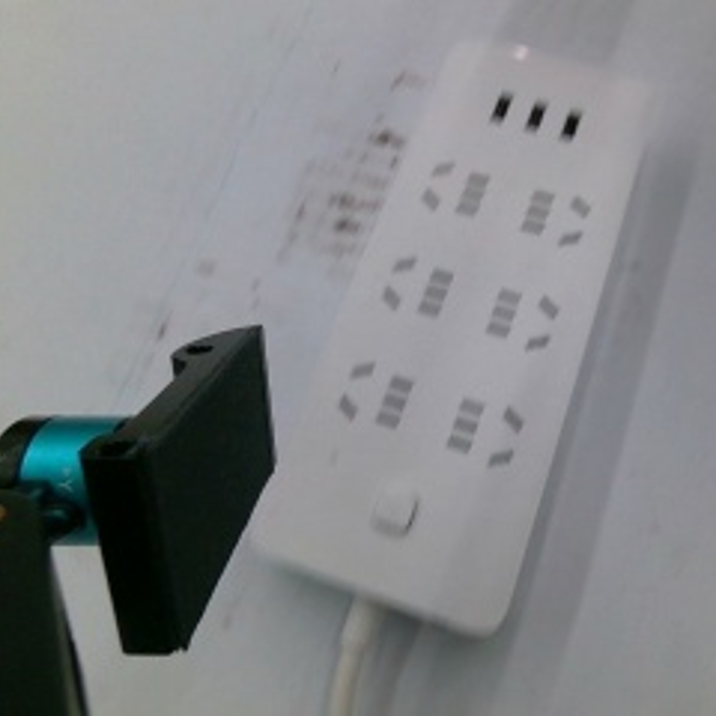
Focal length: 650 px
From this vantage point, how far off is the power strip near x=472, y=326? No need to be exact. 23cm
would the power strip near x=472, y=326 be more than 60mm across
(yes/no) Yes
